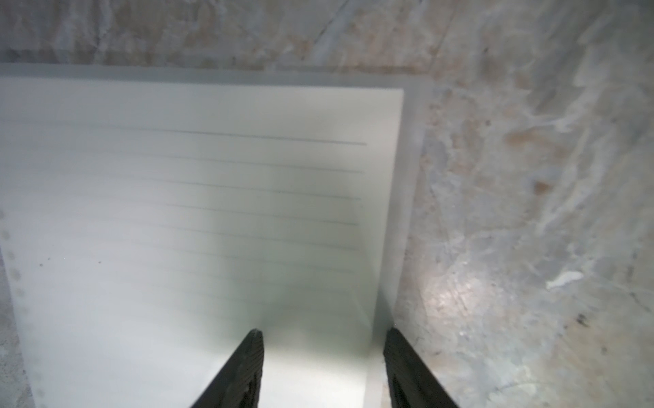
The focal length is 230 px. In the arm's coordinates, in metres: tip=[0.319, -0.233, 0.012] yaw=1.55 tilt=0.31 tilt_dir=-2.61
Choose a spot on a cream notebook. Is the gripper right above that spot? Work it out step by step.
Cream notebook: at (212, 211)
Where the gripper would land: (325, 327)
Error right in the image ≈ -0.047 m
Error up in the image ≈ 0.047 m
Image right, in the arm's axes = (cos(yaw), sin(yaw)) = (cos(1.55), sin(1.55)) = (0.021, 1.000)
Image up, in the arm's axes = (-sin(yaw), cos(yaw)) = (-1.000, 0.021)
Move = error right · image right + error up · image up = -0.047 · (0.021, 1.000) + 0.047 · (-1.000, 0.021) = (-0.048, -0.046) m
New position = tip + move = (0.319, -0.233) + (-0.048, -0.046) = (0.271, -0.279) m
Distance to move = √((-0.048)² + (-0.046)²) = 0.066 m
Lined up (within 0.02 m)? 0.066 ≥ 0.02, so no
